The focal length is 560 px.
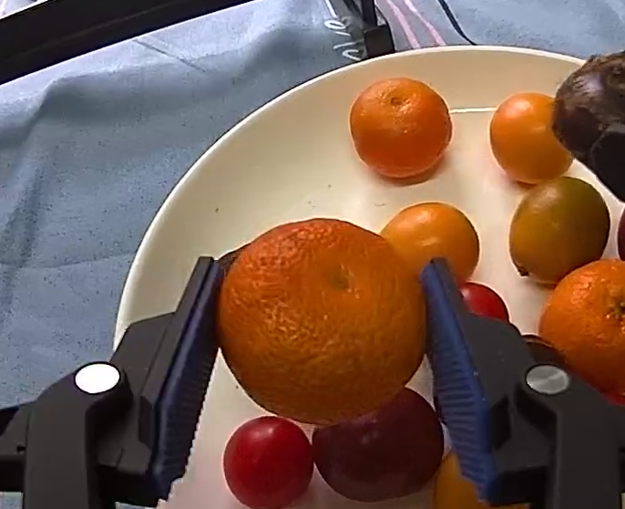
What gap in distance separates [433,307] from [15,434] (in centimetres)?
7.8

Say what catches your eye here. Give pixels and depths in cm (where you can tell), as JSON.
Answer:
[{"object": "white plate", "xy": [180, 266]}, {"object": "red cherry tomato", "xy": [267, 459], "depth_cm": 15.7}, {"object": "dark plum", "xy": [376, 442], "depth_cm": 14.9}]

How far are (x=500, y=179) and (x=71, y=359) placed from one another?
0.20 metres

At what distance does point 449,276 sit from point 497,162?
0.14 metres

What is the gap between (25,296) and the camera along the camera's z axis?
0.798 ft

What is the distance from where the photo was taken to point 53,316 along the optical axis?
0.24m

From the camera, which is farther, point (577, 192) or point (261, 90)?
point (261, 90)

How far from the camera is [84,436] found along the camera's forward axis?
70 mm

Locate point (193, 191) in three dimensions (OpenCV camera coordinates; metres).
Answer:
(-0.048, -0.025, 0.221)

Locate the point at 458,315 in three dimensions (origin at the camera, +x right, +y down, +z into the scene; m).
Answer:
(0.027, 0.012, 0.101)

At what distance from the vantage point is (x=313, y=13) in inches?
13.33

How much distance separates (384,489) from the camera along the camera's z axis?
0.15 metres

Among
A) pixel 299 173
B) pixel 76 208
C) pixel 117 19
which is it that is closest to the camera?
pixel 299 173

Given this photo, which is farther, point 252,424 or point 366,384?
point 252,424

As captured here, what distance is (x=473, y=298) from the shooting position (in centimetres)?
17.4

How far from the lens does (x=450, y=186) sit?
0.770 feet

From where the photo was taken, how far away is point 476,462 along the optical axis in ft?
0.25

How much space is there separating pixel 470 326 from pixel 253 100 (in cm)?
23.2
